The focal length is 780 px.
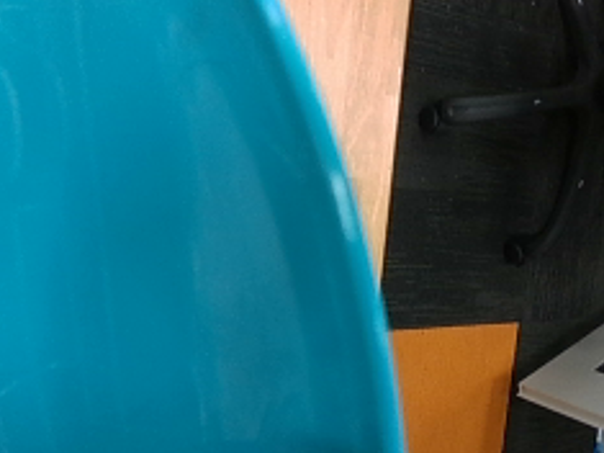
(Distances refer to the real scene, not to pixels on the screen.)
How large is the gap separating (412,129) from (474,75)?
6.86 inches

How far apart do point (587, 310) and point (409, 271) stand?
0.551 meters

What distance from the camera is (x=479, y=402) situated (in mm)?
1576

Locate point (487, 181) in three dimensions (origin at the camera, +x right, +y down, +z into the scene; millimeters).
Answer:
(356, -87, 1499)

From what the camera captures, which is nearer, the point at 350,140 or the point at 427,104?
the point at 350,140

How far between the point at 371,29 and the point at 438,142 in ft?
3.410

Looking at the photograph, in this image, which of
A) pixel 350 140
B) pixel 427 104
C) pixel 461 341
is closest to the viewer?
pixel 350 140

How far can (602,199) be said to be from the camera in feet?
5.620

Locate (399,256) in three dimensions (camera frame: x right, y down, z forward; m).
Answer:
(0.176, 0.053, 1.409)

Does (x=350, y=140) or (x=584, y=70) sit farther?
(x=584, y=70)

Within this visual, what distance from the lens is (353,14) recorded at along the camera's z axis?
394 millimetres

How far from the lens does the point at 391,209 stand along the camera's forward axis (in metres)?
1.385

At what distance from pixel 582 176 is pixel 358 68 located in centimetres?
117.0

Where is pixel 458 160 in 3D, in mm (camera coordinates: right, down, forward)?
(292, -122, 1452)

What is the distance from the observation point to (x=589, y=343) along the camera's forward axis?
167.6 centimetres

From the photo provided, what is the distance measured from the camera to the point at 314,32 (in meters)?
0.383

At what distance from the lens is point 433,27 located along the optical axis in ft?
4.499

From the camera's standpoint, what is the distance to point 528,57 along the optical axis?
4.952 feet

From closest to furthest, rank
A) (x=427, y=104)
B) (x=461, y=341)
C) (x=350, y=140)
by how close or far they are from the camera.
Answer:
(x=350, y=140), (x=427, y=104), (x=461, y=341)

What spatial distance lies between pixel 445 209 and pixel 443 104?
21.9cm

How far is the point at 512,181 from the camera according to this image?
5.044 ft

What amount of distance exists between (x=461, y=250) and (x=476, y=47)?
38.0cm
